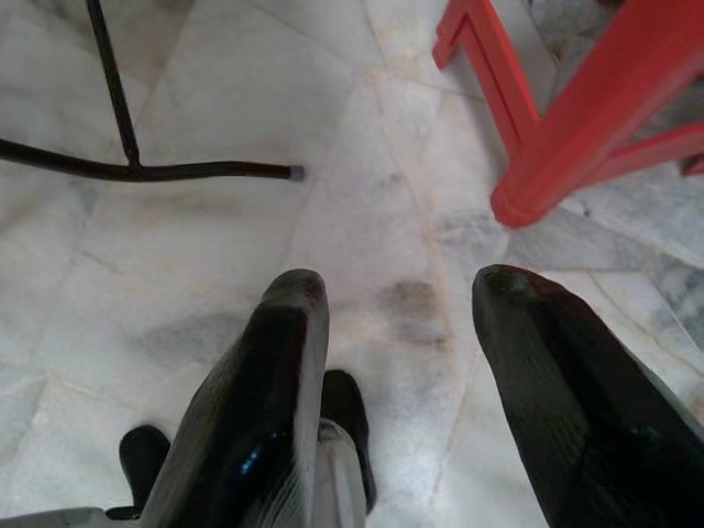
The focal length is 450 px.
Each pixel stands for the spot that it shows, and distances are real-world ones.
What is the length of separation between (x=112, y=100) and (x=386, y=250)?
0.439m

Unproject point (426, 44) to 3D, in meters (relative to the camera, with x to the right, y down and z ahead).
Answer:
(0.124, -0.362, 0.741)

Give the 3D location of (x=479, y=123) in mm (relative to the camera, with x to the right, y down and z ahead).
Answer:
(203, -219, 709)

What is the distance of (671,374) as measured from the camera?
0.645 metres

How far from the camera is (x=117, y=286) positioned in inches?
27.08

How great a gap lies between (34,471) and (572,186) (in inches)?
32.86

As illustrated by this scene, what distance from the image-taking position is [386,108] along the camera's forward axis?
723 mm

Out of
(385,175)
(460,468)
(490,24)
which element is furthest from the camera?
(385,175)

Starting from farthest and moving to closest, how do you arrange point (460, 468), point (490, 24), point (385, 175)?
point (385, 175)
point (460, 468)
point (490, 24)

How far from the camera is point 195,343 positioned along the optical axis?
26.11 inches

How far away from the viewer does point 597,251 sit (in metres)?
0.675

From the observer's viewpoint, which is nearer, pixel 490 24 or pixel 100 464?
pixel 490 24

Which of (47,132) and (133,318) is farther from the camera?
(47,132)

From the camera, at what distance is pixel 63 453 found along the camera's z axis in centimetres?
64.4

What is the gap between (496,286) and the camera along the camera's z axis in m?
0.088

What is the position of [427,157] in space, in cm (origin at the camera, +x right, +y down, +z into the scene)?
(11.9, -16.3, 70.3)

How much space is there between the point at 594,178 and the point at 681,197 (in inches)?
8.47

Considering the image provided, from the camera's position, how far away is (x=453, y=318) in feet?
2.152

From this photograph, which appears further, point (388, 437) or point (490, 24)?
point (388, 437)

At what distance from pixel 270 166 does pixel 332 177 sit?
0.102 metres

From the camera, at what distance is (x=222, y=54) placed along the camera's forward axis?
77.9cm

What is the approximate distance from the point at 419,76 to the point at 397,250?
0.296 metres
